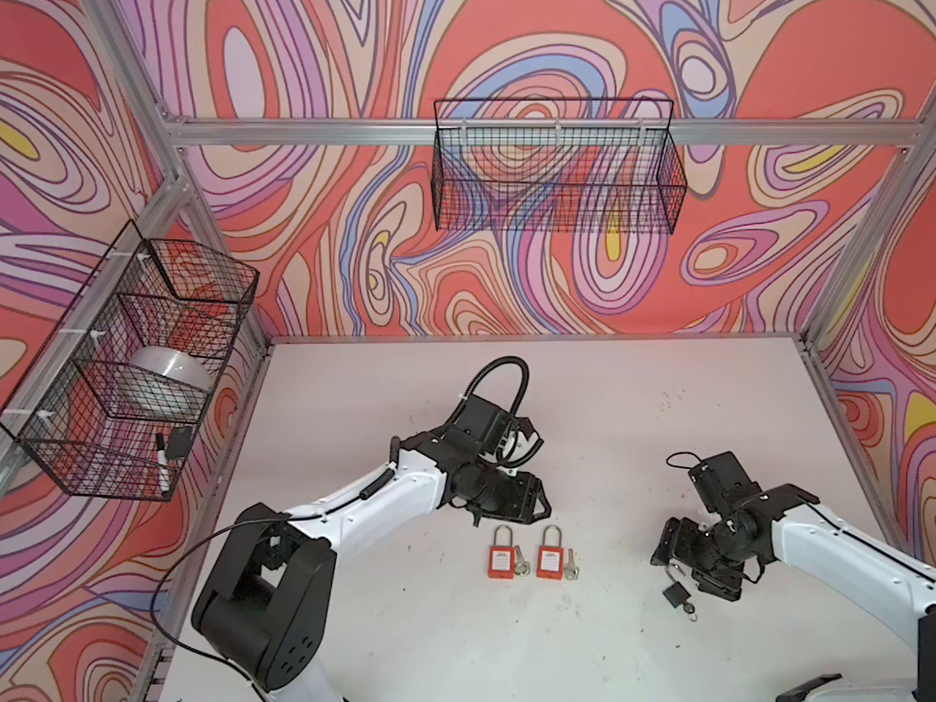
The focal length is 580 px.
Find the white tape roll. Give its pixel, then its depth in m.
(156, 380), 0.704 m
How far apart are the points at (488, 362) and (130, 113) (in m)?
0.668
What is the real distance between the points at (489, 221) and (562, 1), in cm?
37.0
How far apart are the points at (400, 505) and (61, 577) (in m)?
0.483
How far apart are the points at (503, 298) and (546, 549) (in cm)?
53.8
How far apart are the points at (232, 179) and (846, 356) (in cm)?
120.9
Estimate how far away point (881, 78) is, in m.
0.898
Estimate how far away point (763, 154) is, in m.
0.997
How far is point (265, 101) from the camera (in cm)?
90.5
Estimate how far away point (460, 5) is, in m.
0.821
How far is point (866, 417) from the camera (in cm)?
110.9
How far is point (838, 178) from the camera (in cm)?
102.0
